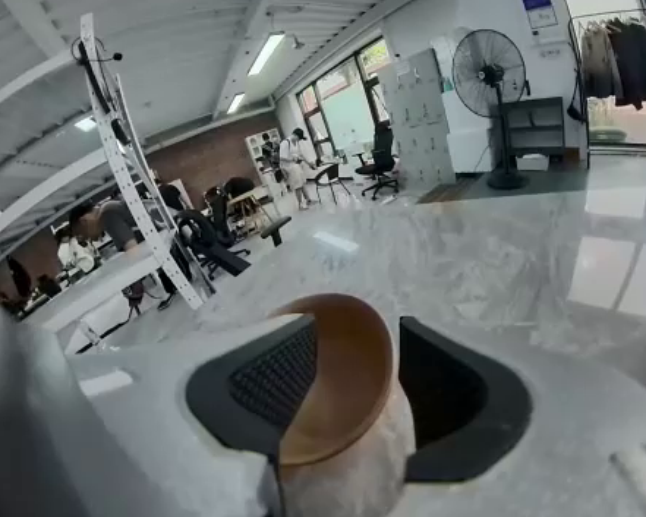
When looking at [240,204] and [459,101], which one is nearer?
[459,101]

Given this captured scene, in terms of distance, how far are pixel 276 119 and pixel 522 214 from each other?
6.16 meters

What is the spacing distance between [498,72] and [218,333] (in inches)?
93.64

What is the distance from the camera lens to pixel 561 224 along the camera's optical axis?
17.2 centimetres

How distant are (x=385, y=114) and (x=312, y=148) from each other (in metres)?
2.46

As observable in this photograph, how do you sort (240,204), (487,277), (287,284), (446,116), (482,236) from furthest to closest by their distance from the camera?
(240,204), (446,116), (287,284), (482,236), (487,277)

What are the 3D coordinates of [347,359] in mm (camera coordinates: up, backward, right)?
(-79, -171, 18)

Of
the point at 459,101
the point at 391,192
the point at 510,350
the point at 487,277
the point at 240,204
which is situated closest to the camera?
the point at 510,350

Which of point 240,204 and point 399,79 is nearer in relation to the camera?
point 399,79

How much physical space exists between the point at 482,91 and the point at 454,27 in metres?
1.06

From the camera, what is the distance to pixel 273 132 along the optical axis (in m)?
5.17

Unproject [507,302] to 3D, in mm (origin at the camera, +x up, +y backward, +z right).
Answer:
(-45, -154, 153)

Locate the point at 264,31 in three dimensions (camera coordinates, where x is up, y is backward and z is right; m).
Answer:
(2.957, -2.020, -0.933)

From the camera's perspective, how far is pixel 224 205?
2.88 meters

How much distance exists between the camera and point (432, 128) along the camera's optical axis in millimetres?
2253

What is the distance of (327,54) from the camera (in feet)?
10.35

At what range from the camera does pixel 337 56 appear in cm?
317.0

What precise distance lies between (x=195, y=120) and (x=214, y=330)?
19.885ft

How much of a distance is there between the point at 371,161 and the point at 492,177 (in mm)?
2551

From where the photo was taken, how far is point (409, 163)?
290.5cm

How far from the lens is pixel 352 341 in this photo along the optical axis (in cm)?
17.4

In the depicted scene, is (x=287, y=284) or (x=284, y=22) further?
(x=284, y=22)

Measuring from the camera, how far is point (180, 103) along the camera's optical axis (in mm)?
3412
